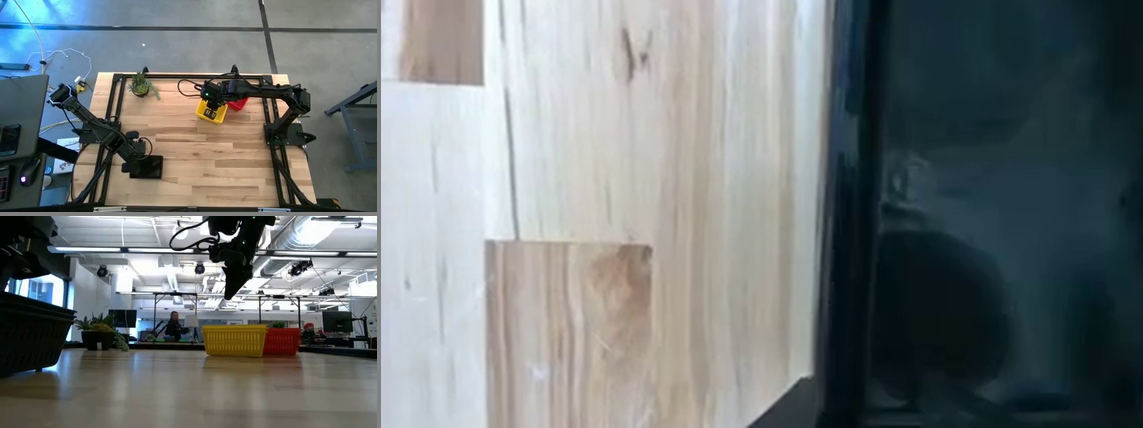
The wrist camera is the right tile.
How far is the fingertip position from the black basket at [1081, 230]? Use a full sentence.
The gap from the gripper tips to the black basket at [1081, 230] is around 9.9 centimetres.
